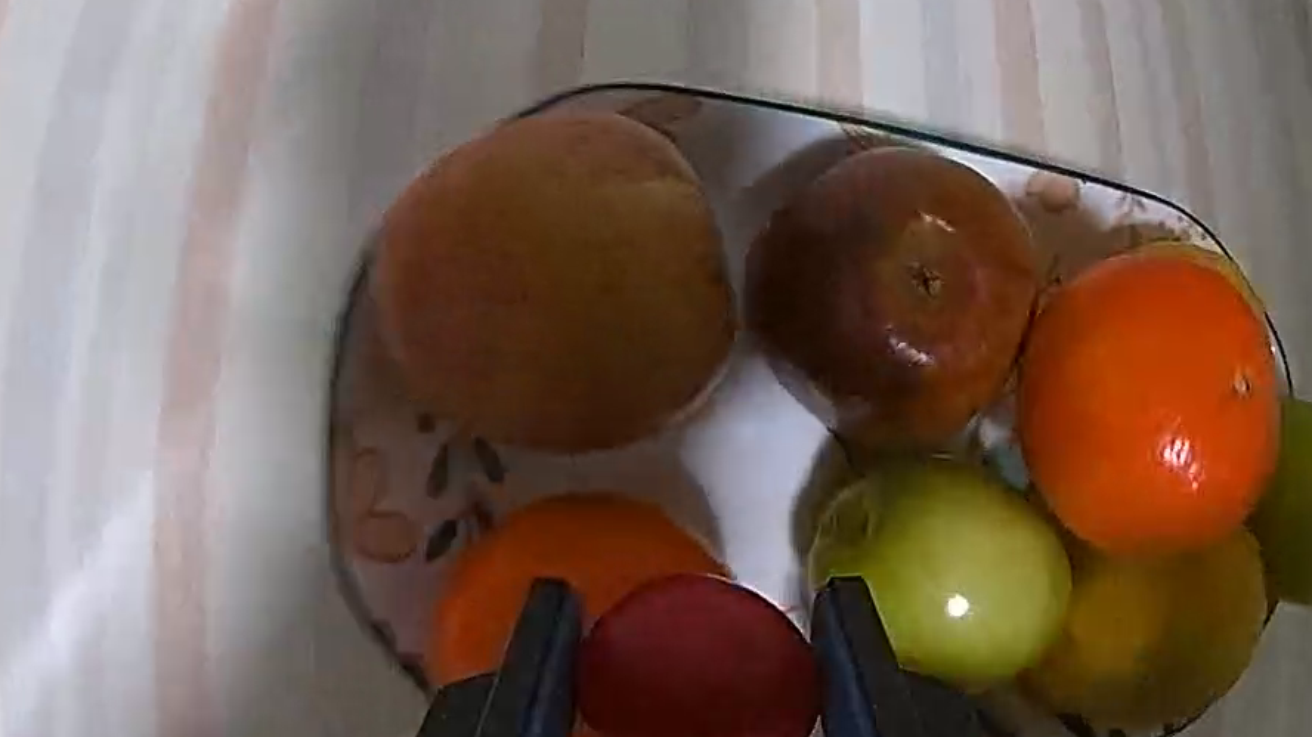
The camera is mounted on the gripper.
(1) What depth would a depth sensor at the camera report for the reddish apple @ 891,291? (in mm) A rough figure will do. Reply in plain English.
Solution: Depth: 172 mm.
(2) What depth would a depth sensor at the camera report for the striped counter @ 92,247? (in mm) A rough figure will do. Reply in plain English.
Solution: Depth: 187 mm.
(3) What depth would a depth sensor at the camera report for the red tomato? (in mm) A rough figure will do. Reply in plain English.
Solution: Depth: 107 mm.
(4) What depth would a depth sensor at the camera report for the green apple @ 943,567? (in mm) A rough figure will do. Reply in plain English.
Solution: Depth: 176 mm.
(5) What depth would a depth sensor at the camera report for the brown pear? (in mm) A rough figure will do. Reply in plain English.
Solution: Depth: 148 mm.
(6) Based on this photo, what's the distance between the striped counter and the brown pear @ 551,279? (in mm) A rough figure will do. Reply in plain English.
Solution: About 131 mm apart.
